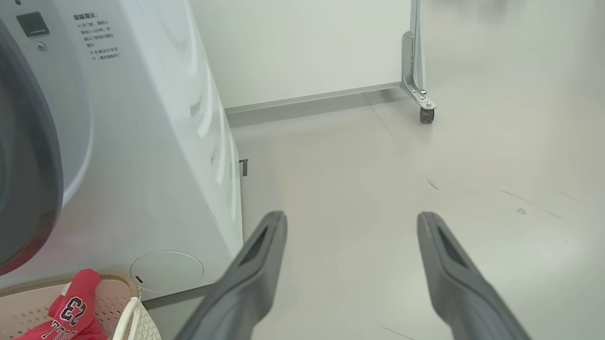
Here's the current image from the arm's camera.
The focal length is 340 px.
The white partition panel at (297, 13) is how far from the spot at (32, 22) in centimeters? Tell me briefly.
Just about 69.0 centimeters.
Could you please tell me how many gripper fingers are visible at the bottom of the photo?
There are two gripper fingers visible.
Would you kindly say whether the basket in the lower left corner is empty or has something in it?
It has something in it.
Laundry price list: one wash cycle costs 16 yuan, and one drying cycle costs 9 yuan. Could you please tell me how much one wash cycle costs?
One wash cycle costs 16 yuan.
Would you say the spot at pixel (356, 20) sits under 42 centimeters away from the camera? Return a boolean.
false
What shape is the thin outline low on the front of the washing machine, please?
Round, like an oval
